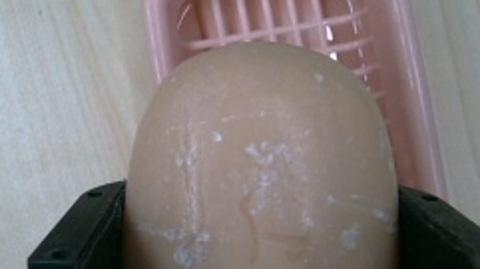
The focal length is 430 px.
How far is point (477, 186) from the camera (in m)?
0.171
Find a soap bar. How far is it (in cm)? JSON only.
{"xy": [257, 232], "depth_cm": 7.3}
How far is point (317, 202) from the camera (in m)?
0.074
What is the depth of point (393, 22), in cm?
13.8
